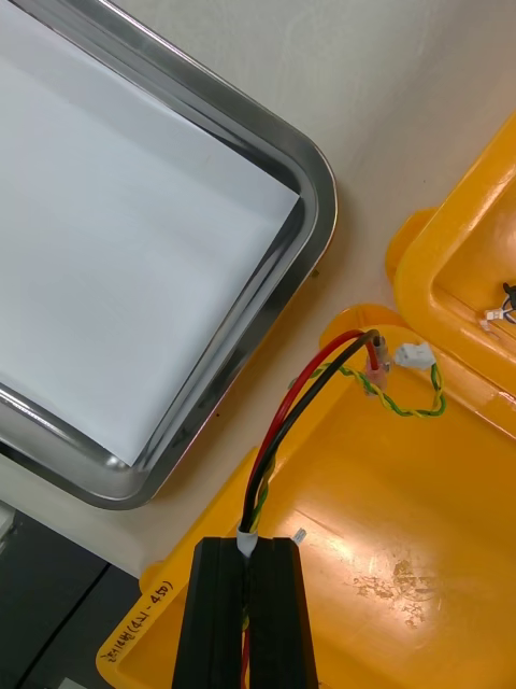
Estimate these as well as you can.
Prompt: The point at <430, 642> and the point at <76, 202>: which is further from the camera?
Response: point at <430, 642>

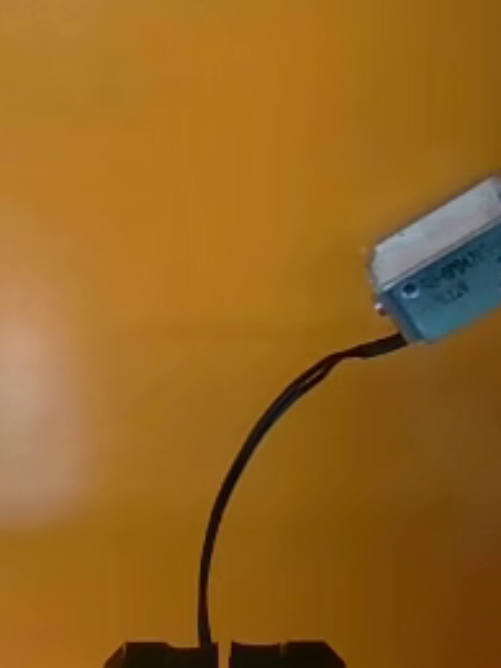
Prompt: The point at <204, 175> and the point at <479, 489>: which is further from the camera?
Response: point at <479, 489>

